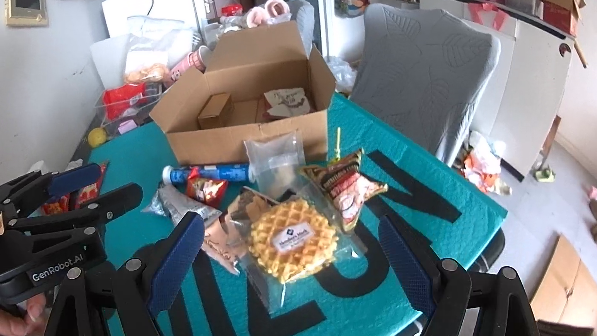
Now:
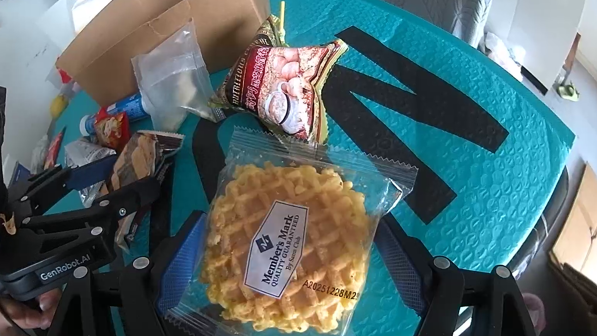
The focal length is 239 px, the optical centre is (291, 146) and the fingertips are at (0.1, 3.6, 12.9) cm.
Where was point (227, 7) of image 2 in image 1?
[312, 129]
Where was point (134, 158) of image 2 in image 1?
[248, 209]
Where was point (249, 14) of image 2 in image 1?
[324, 137]
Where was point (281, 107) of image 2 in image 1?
[348, 203]
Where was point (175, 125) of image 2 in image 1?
[277, 196]
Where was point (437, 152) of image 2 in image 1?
[422, 224]
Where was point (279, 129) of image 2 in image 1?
[340, 213]
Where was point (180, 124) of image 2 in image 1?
[280, 195]
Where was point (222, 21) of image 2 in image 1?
[308, 137]
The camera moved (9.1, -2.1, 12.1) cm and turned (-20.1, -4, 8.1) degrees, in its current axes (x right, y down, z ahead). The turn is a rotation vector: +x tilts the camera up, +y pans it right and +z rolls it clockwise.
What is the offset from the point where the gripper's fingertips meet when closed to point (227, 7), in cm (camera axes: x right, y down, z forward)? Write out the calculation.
Match in image 1: (312, 129)
Lens distortion: too large to triangulate
Estimated depth: about 16.9 cm
Right of the camera: about -5.4 cm
Down from the camera: about -11.6 cm
From the fingertips = (right, down, depth) - fingertips = (-5.4, -11.6, 16.9) - (0.1, 3.6, 12.9) = (-5.5, -15.2, 4.0) cm
Between the fingers? no
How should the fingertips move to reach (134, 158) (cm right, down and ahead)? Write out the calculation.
Match in image 1: (248, 209)
Lens distortion: too large to triangulate
Estimated depth: about 15.8 cm
Right of the camera: about -12.4 cm
Down from the camera: about 0.9 cm
From the fingertips = (right, down, depth) - fingertips = (-12.4, 0.9, 15.8) - (0.1, 3.6, 12.9) = (-12.5, -2.7, 2.9) cm
Between the fingers? no
